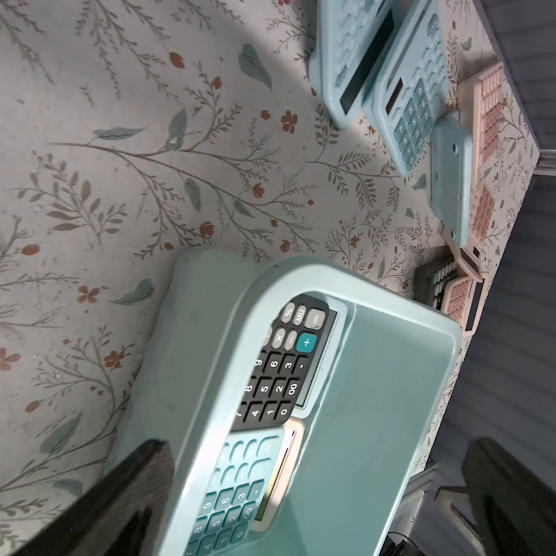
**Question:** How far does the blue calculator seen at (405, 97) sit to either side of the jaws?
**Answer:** 3.5in right

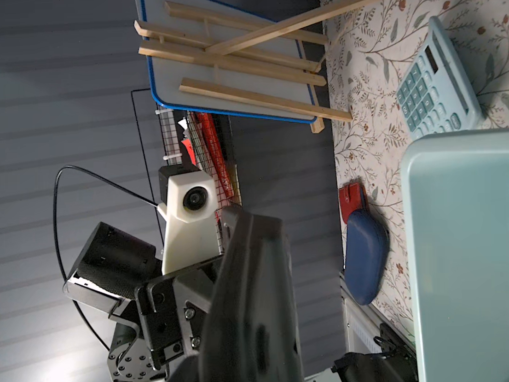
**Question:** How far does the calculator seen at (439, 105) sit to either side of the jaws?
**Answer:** 7.1in right

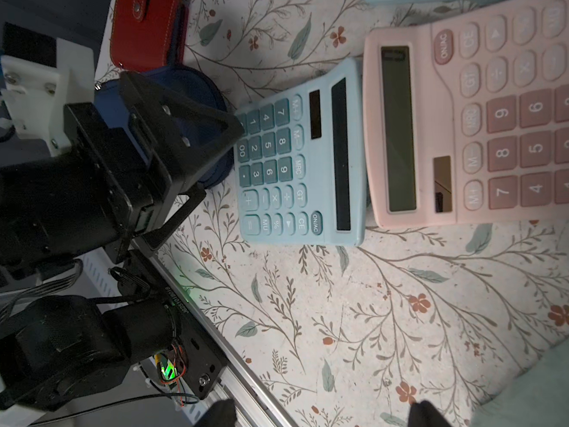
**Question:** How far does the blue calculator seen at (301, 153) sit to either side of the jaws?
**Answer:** 0.8in left

